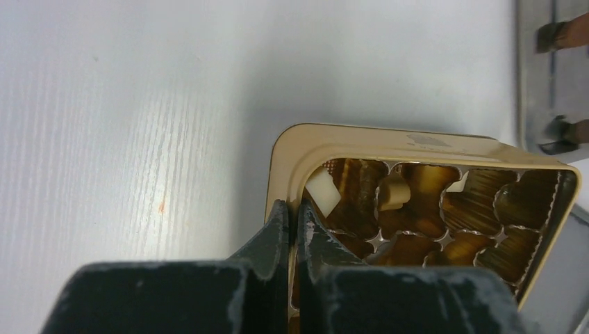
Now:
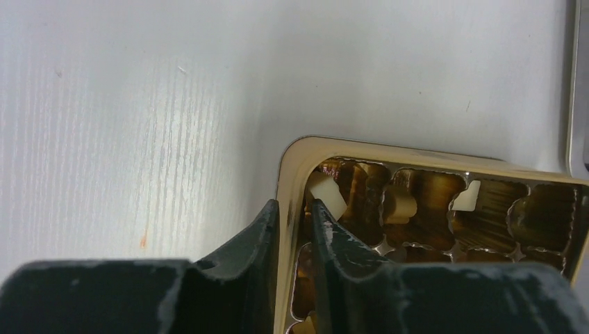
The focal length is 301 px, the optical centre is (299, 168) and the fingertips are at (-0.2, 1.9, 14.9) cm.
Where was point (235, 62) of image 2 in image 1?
[240, 53]
